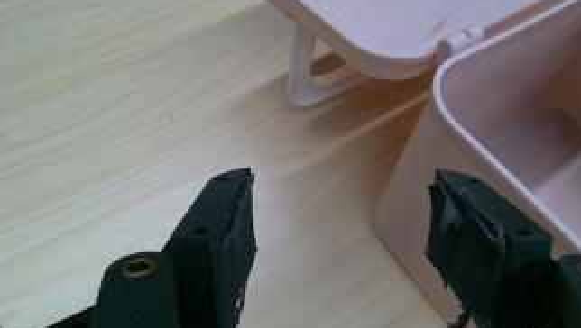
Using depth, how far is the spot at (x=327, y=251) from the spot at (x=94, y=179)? My estimate is 0.161 meters.
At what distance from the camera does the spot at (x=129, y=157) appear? The camera is 0.276 meters from the spot at (x=129, y=157).
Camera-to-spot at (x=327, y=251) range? Maybe 0.246 meters.
